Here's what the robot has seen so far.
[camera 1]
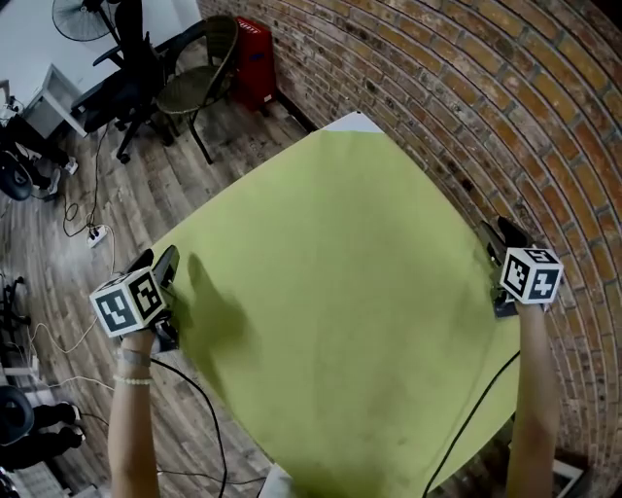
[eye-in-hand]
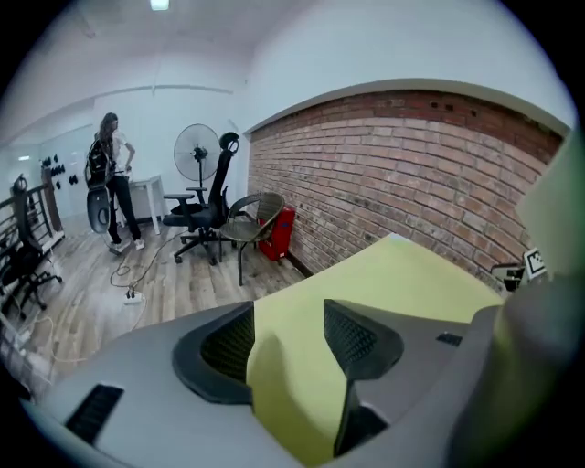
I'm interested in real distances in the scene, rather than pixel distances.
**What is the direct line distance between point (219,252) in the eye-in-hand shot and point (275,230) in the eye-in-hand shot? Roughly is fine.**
Around 0.6 m.

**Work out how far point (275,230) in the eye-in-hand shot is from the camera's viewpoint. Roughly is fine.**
Approximately 1.3 m.

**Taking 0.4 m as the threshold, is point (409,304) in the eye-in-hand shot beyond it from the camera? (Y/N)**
N

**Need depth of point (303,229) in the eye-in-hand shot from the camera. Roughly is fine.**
That's 1.3 m.

